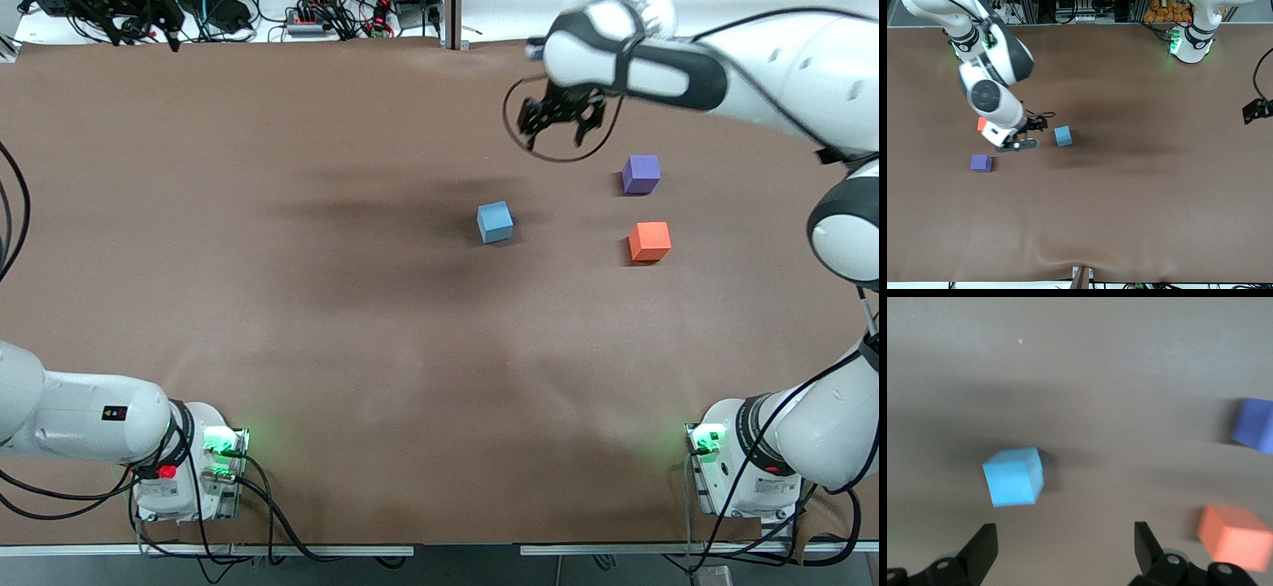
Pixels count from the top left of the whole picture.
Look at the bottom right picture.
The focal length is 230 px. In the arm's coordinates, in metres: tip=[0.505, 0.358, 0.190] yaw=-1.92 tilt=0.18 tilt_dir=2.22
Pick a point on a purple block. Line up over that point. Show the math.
Purple block: at (1255, 424)
Going straight down, the gripper lands at: (1085, 448)
Gap right in the picture ≈ 0.210 m
Gap up in the picture ≈ 0.046 m
Picture right, in the arm's axes = (cos(yaw), sin(yaw)) = (cos(-1.92), sin(-1.92)) = (-0.342, -0.940)
Picture up, in the arm's axes = (-sin(yaw), cos(yaw)) = (0.940, -0.342)
Move = gap right · picture right + gap up · picture up = 0.210 · (-0.342, -0.940) + 0.046 · (0.940, -0.342) = (-0.029, -0.213) m
Target = tip + move = (0.505, 0.358) + (-0.029, -0.213) = (0.476, 0.145) m
Length of the move = √((-0.029)² + (-0.213)²) = 0.215 m
Lined up before moving (within 0.02 m)? 0.215 ≥ 0.02, so no
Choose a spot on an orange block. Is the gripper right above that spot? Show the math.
Orange block: at (1235, 536)
Going straight down, the gripper lands at: (1085, 448)
Gap right in the picture ≈ 0.202 m
Gap up in the picture ≈ -0.101 m
Picture right, in the arm's axes = (cos(yaw), sin(yaw)) = (cos(-1.92), sin(-1.92)) = (-0.342, -0.940)
Picture up, in the arm's axes = (-sin(yaw), cos(yaw)) = (0.940, -0.342)
Move = gap right · picture right + gap up · picture up = 0.202 · (-0.342, -0.940) + (-0.101) · (0.940, -0.342) = (-0.164, -0.155) m
Target = tip + move = (0.505, 0.358) + (-0.164, -0.155) = (0.341, 0.203) m
Length of the move = √((-0.164)² + (-0.155)²) = 0.226 m
Lined up (within 0.02 m)? 0.226 ≥ 0.02, so no
